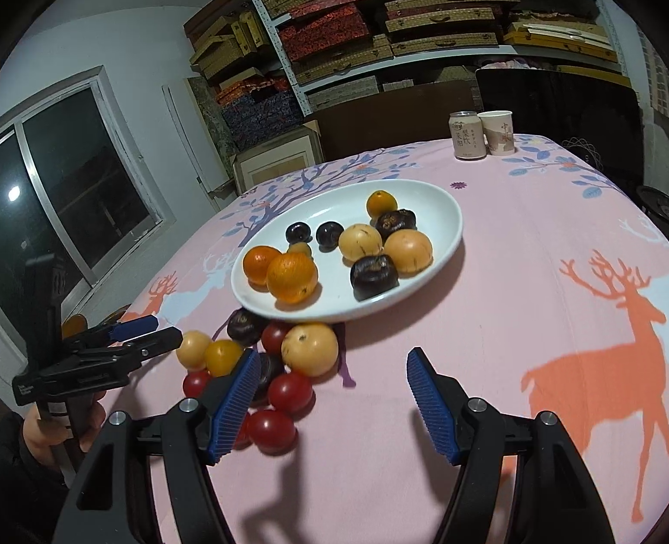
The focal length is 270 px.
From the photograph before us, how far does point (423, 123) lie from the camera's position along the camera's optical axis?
1.109 m

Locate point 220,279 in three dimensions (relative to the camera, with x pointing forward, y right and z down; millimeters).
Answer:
(367, -168, 10)

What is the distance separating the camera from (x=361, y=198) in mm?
368

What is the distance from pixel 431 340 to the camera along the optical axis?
0.584 ft

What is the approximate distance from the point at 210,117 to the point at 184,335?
177.3 cm

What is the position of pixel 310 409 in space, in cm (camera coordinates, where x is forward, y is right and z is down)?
(16.6, -1.7, 9.5)

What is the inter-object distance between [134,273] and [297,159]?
3.571 ft

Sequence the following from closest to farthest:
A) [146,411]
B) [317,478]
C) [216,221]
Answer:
[317,478] → [146,411] → [216,221]

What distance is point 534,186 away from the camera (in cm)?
28.5

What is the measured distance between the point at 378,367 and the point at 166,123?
1724 mm

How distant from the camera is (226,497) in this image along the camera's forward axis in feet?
0.394

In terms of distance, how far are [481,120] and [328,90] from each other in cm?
112.9

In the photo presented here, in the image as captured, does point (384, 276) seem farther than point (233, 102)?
No

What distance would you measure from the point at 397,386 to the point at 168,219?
5.156ft

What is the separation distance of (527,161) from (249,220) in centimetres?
54.8

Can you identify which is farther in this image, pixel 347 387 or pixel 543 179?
pixel 543 179

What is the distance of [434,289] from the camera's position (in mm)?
216

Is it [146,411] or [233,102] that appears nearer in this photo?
[146,411]

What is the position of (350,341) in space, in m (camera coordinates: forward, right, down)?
(0.204, 0.013, 0.055)

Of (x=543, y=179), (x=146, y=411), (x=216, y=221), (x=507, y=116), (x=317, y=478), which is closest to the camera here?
(x=317, y=478)

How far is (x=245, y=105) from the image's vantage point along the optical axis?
4.660 ft

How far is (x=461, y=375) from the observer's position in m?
0.147

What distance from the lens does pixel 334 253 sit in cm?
29.9
